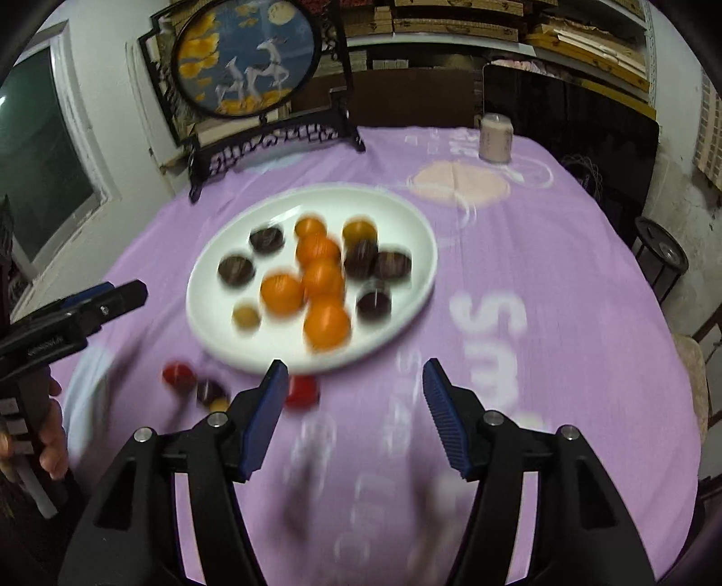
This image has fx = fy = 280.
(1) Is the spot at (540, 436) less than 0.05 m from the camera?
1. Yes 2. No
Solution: 2
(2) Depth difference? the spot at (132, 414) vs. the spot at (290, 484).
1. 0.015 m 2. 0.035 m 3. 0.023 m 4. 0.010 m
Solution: 2
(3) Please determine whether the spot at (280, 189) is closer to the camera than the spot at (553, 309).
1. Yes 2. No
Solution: 2
